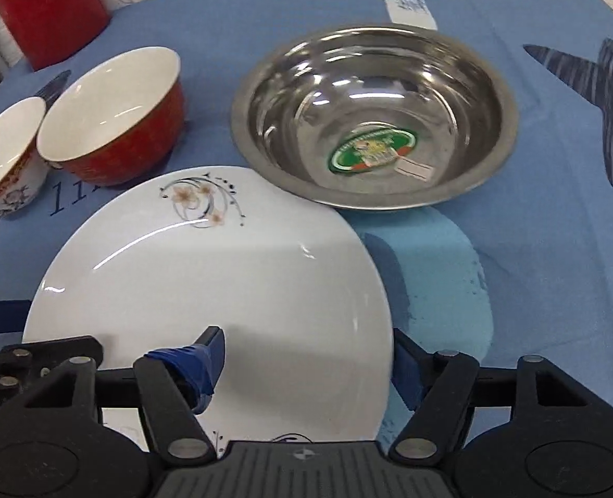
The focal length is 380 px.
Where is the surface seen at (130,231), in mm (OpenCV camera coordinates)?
(-85, -8, 174)

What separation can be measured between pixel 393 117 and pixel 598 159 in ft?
0.460

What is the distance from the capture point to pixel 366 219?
0.200 meters

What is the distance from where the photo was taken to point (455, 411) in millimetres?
67

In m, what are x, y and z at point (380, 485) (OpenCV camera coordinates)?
(0.011, 0.035, 0.049)

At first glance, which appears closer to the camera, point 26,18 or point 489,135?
point 489,135

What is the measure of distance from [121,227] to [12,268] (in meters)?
0.141

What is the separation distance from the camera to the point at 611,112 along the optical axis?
8.33 inches

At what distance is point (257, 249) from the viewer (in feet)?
0.531

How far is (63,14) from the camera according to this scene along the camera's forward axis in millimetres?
351

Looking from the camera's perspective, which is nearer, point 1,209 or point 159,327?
point 159,327

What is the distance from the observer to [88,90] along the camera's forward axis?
0.777ft

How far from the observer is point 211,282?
16.5 centimetres

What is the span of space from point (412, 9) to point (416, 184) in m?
0.217

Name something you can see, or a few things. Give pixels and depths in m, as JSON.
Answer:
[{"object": "white plate", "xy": [208, 277], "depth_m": 0.166}, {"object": "steel bowl", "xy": [374, 116], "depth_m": 0.225}]

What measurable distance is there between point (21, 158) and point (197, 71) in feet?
0.536

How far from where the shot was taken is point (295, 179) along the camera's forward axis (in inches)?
5.85
